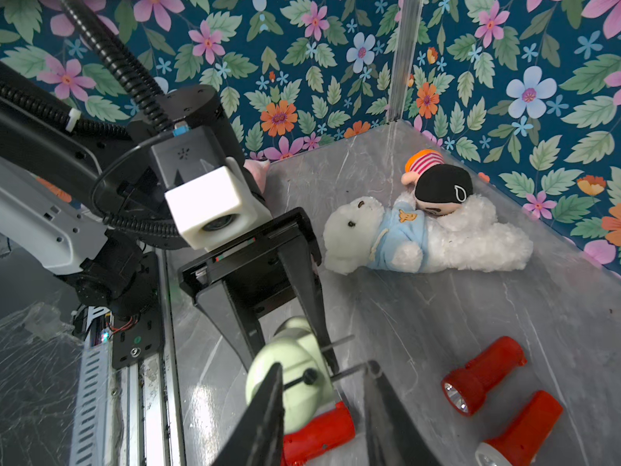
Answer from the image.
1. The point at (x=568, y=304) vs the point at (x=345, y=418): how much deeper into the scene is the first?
The point at (x=568, y=304) is 8.9 cm farther back.
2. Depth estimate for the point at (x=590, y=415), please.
About 32.9 cm from the camera.
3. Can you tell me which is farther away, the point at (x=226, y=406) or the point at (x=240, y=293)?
The point at (x=226, y=406), I'd say.
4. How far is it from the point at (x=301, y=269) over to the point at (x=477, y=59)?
64.2 cm
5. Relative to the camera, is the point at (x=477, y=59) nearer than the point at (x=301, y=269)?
no
